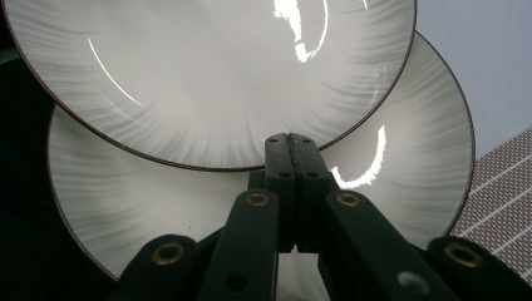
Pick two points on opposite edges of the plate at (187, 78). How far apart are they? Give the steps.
Actual size ≈ 15.3 cm
Edge pixels: (45, 85), (392, 85)
Size in the image = 392 − 45 = 347 px
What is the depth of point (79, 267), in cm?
19.7
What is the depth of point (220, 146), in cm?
13.7
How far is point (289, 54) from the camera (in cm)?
16.5
